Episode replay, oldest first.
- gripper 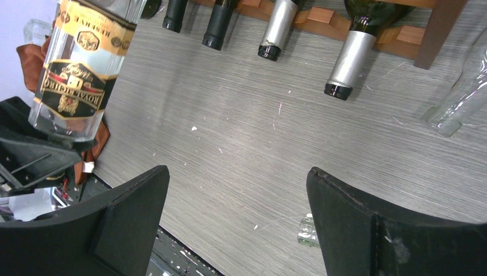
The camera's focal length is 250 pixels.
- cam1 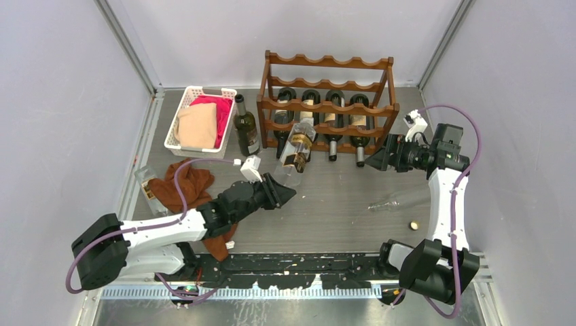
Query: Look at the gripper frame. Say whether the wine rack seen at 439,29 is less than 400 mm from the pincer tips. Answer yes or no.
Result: Yes
